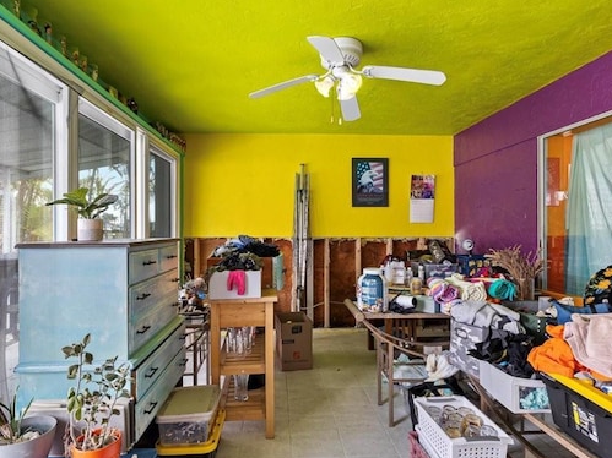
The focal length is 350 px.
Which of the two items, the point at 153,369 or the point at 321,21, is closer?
the point at 153,369

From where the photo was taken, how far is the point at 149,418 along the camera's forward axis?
1.71 m

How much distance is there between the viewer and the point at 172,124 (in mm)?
4248

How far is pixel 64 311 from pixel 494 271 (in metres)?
3.19

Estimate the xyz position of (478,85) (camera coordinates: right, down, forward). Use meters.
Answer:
(1.56, -1.30, 3.22)

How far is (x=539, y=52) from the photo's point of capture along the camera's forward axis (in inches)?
104

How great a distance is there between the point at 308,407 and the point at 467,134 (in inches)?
153

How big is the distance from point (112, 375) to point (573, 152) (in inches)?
150

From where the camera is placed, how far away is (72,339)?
4.93 feet

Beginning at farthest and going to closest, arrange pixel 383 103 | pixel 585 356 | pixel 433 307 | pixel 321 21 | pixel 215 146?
pixel 215 146
pixel 383 103
pixel 433 307
pixel 321 21
pixel 585 356

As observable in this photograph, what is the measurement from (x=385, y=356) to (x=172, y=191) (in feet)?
10.6

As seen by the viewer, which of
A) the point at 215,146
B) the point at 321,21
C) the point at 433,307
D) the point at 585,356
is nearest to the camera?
the point at 585,356

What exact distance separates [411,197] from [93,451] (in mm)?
4525

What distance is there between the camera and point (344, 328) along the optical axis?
4842 mm

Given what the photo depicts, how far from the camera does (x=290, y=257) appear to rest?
15.8 feet

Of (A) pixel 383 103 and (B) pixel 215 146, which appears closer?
(A) pixel 383 103

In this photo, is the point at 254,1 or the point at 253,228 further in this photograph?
the point at 253,228

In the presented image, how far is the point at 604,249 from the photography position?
279 cm

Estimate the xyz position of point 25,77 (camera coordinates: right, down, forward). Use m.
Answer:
(-1.52, -0.82, 1.83)

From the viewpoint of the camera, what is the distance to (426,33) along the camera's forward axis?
233cm

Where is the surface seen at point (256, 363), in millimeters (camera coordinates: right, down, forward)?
(-325, 884, 2245)

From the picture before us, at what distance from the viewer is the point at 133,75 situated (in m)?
2.83

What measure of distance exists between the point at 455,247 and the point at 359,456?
352cm
